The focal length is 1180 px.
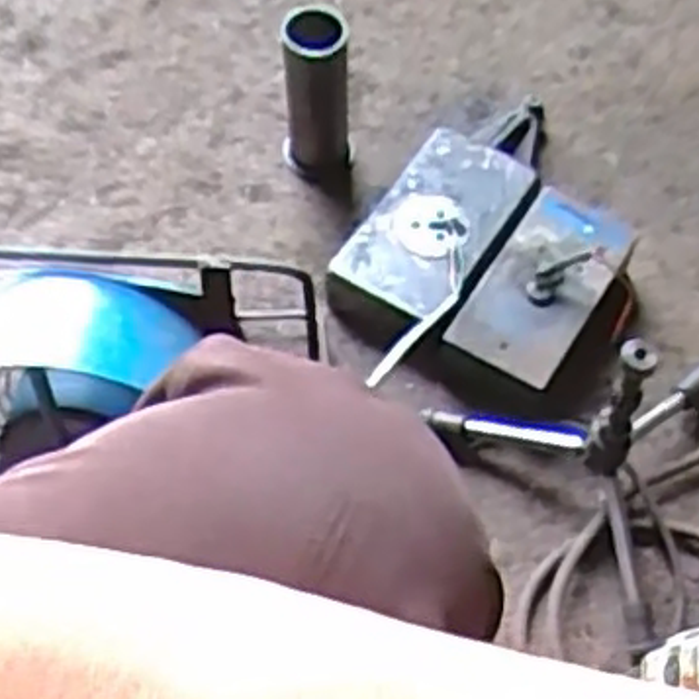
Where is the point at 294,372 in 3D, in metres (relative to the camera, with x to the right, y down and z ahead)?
(-0.015, 0.007, 0.340)

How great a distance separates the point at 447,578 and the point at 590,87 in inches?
30.26

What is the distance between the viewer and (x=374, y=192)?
92.0 centimetres

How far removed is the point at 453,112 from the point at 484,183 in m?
0.09

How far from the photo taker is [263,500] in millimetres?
295

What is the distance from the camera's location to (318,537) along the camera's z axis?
0.950ft

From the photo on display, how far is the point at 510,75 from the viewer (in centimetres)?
98.5

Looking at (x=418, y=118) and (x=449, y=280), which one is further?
(x=418, y=118)

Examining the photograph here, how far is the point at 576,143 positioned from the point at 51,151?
0.41 metres

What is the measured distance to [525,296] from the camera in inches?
32.84

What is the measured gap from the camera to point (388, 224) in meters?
0.88

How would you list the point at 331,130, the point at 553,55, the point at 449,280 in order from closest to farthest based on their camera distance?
1. the point at 449,280
2. the point at 331,130
3. the point at 553,55

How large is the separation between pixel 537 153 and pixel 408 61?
15.0 cm

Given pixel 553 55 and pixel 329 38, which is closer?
pixel 329 38

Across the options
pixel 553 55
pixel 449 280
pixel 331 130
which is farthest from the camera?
pixel 553 55

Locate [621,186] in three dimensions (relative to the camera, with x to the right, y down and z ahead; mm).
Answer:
(219, -129, 948)

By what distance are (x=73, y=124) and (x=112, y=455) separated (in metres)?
0.69

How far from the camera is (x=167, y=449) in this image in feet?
1.04

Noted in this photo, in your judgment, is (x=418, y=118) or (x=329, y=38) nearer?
(x=329, y=38)

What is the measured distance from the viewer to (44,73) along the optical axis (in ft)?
3.25

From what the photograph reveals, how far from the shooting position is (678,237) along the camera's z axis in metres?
0.92

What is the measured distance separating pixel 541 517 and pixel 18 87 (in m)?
0.54

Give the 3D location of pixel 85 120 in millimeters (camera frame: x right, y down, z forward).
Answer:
(-204, -176, 969)
